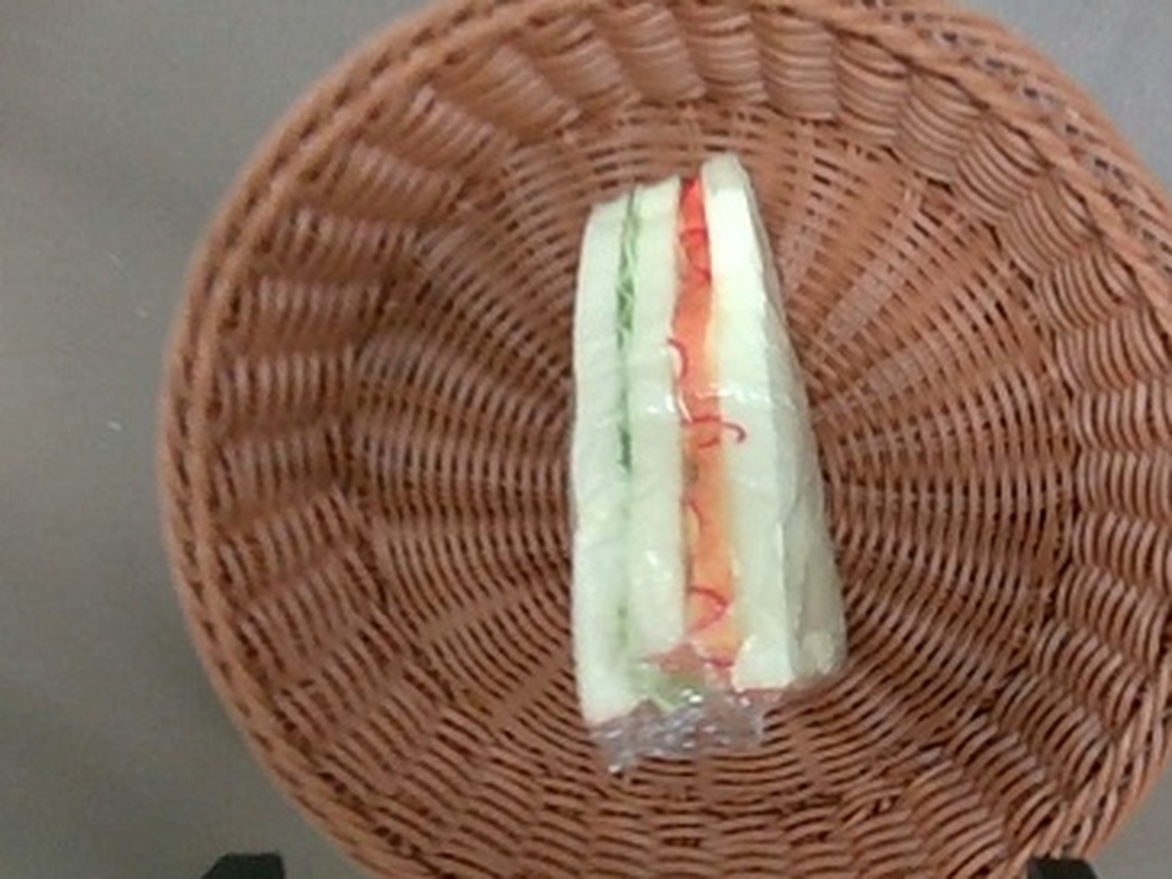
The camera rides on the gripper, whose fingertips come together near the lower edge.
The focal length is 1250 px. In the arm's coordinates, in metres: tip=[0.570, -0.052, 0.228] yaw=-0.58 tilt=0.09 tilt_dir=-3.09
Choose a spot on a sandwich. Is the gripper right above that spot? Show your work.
Sandwich: pixel (700, 465)
Spot straight below the gripper: (734, 614)
Gap right in the image: about -0.009 m
Gap up in the image: about 0.027 m
Image right, in the arm's axes = (cos(yaw), sin(yaw)) = (cos(-0.58), sin(-0.58)) = (0.836, -0.548)
Image up, in the arm's axes = (-sin(yaw), cos(yaw)) = (0.548, 0.836)
Move = gap right * image right + gap up * image up = -0.009 * (0.836, -0.548) + 0.027 * (0.548, 0.836) = (0.007, 0.028) m
Target = tip + move = (0.570, -0.052) + (0.007, 0.028) = (0.577, -0.024) m
Length of the move = sqrt(0.007^2 + 0.028^2) = 0.029 m
Lined up (within 0.02 m)? 0.029 >= 0.02, so no
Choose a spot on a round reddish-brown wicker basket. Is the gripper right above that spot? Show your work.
Round reddish-brown wicker basket: pixel (1073, 301)
Spot straight below the gripper: (734, 614)
Gap right in the image: about 0.085 m
Gap up in the image: about 0.058 m
Image right, in the arm's axes = (cos(yaw), sin(yaw)) = (cos(-0.58), sin(-0.58)) = (0.836, -0.548)
Image up, in the arm's axes = (-sin(yaw), cos(yaw)) = (0.548, 0.836)
Move = gap right * image right + gap up * image up = 0.085 * (0.836, -0.548) + 0.058 * (0.548, 0.836) = (0.103, 0.002) m
Target = tip + move = (0.570, -0.052) + (0.103, 0.002) = (0.673, -0.050) m
Length of the move = sqrt(0.103^2 + 0.002^2) = 0.103 m
Lined up (within 0.02 m)? 0.103 >= 0.02, so no
